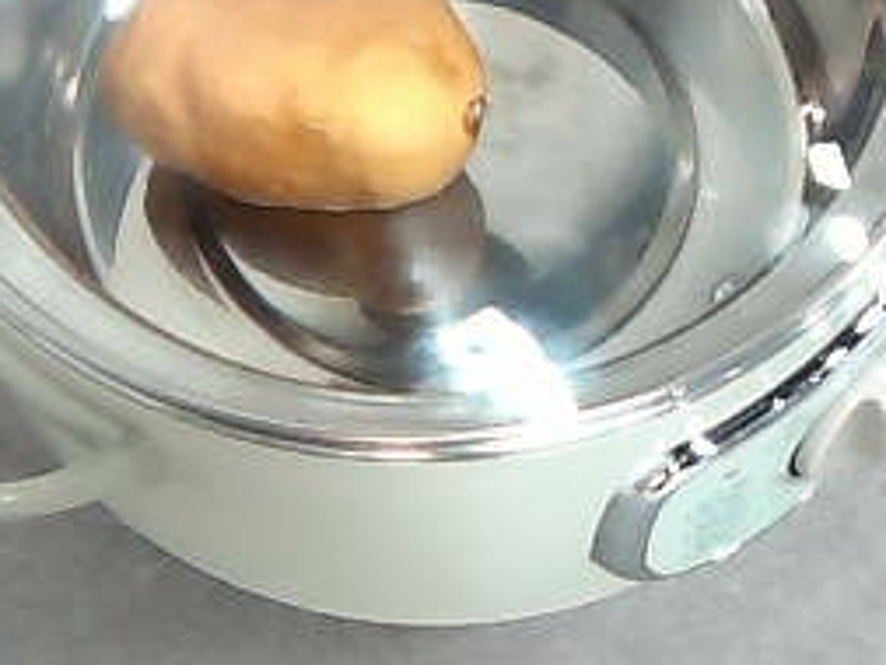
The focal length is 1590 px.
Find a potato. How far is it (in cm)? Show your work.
Position in the image: (285, 71)
Opposite edges: (130, 20), (474, 140)
Size in the image = √((474 − 130)² + (140 − 20)²) = 364 px
Actual size ≈ 7.9 cm
Depth = focal length × actual size ÷ size in the image = 1590 × 7.9 ÷ 364 = 34.5 cm
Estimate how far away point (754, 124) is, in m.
0.42
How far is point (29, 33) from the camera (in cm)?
36.1
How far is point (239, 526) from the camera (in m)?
0.35
